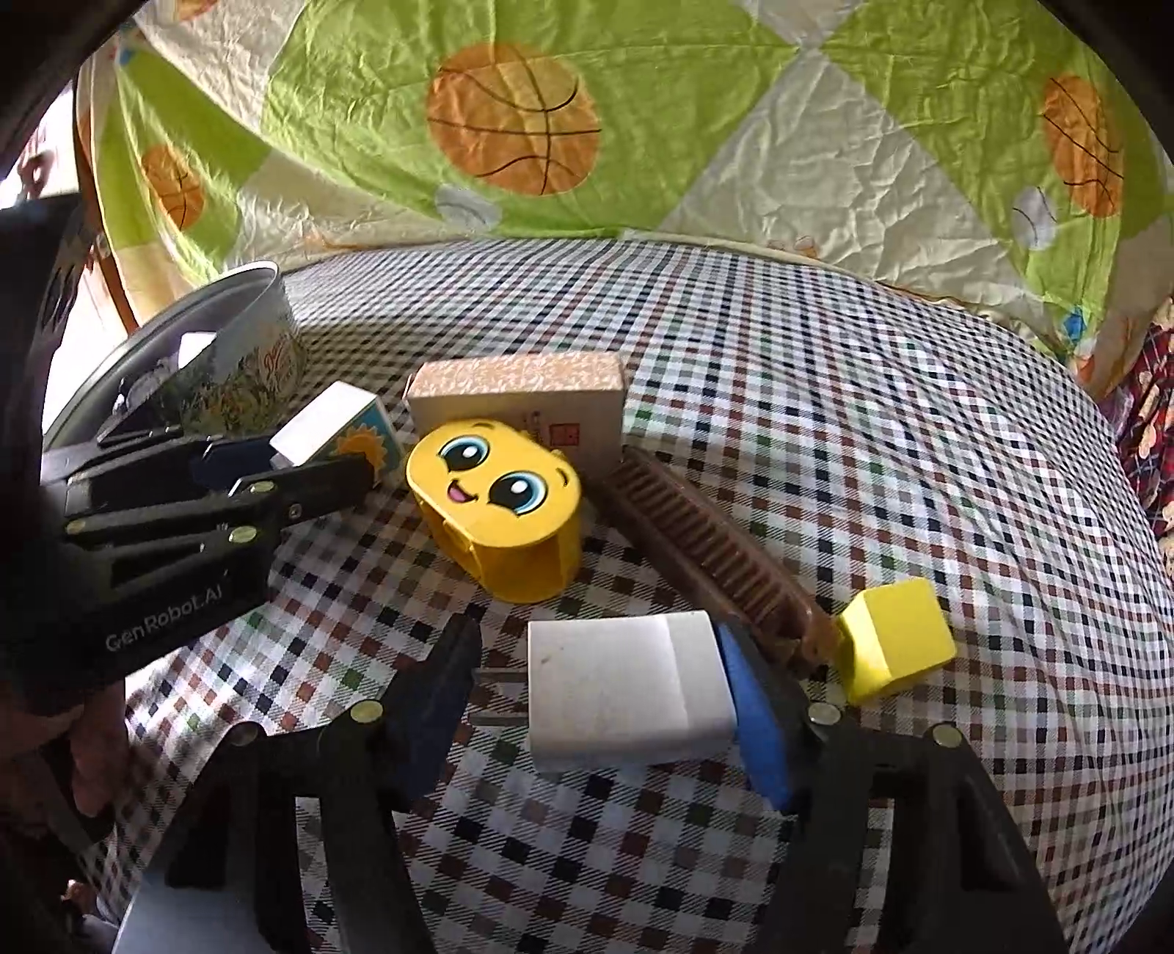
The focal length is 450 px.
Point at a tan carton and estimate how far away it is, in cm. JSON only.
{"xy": [518, 400], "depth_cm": 14.6}
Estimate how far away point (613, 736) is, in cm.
8.8
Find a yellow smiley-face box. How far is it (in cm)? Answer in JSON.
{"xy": [499, 506], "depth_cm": 12.4}
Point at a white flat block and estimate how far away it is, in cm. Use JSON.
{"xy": [630, 690], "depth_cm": 9.5}
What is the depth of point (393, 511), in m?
0.16
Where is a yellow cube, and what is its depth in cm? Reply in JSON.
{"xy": [894, 638], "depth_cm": 9.9}
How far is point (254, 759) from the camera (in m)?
0.05
